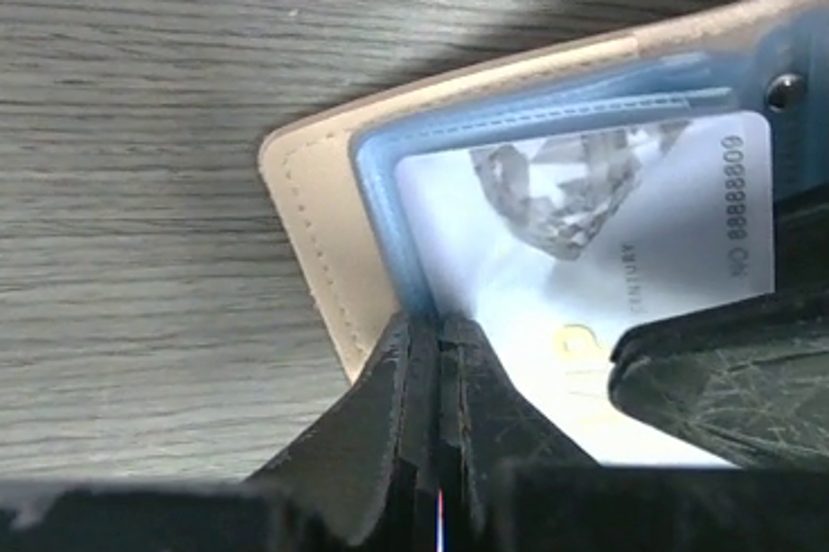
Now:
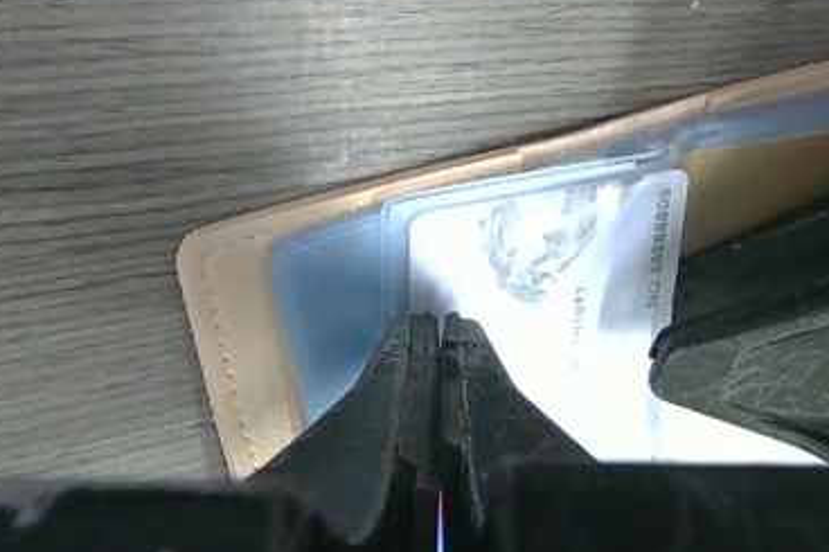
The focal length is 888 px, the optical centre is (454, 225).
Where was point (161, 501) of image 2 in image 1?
on the gripper
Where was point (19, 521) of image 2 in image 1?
on the gripper
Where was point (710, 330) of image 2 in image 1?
moved
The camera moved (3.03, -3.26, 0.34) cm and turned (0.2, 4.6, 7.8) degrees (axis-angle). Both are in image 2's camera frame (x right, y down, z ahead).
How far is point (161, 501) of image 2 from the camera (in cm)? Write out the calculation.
In image 1: it moves with the camera, so can't triangulate
Estimated depth ≈ 3.3 cm
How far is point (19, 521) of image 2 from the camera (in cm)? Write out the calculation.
In image 1: it moves with the camera, so can't triangulate
Estimated depth ≈ 3.2 cm
